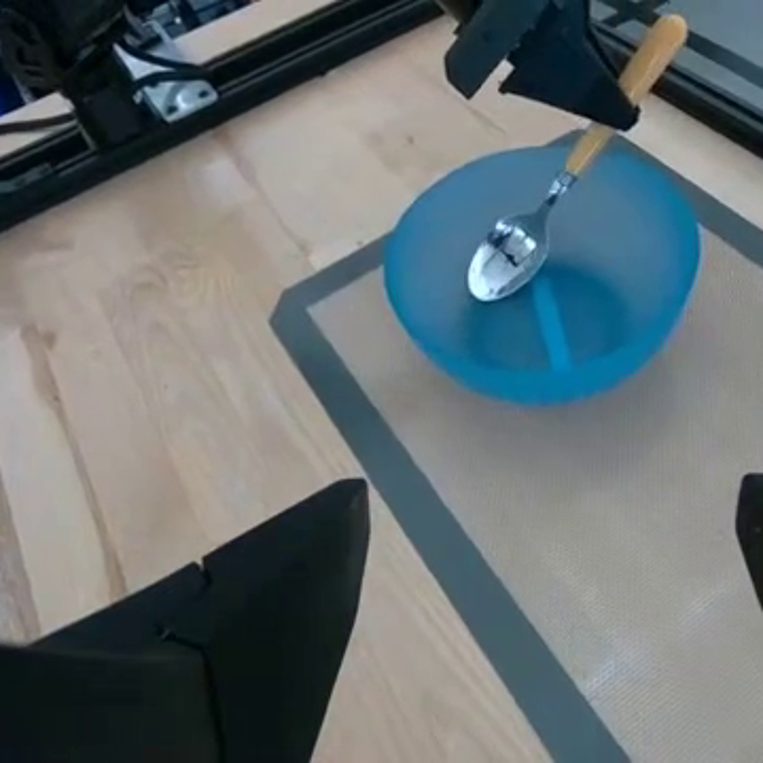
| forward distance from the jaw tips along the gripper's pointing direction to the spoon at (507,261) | 338 millimetres. |
